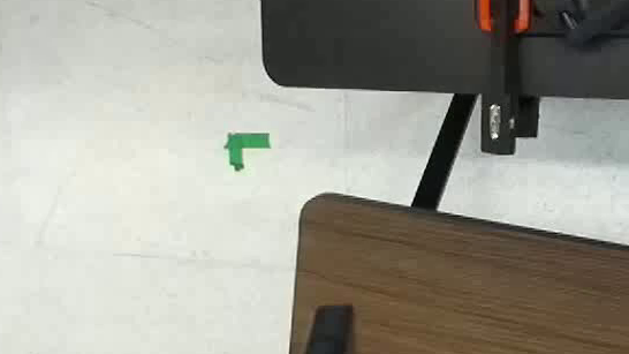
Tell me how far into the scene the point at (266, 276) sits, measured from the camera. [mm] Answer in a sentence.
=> From where the picture was taken, the point at (266, 276) is about 1451 mm away.
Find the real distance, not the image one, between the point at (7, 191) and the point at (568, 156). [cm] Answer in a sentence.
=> From the point at (7, 191) to the point at (568, 156) it is 102.0 cm.
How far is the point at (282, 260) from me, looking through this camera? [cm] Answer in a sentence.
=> The point at (282, 260) lies at roughly 143.2 cm from the camera.
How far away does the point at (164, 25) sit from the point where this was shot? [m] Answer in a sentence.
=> Relative to the camera, the point at (164, 25) sits at a depth of 1.449 m.
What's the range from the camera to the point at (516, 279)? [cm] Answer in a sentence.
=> From the lens, the point at (516, 279) is about 53.6 cm away.
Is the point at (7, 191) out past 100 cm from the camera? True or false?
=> true
